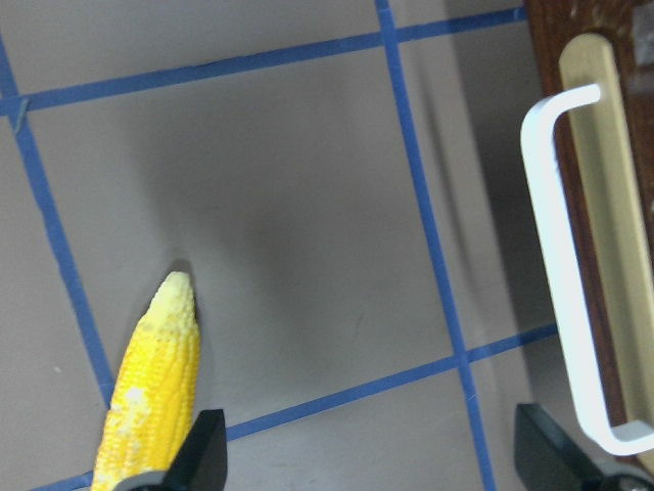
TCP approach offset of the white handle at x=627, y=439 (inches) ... 2.0
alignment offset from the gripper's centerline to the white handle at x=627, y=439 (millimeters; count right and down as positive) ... (+122, +35)
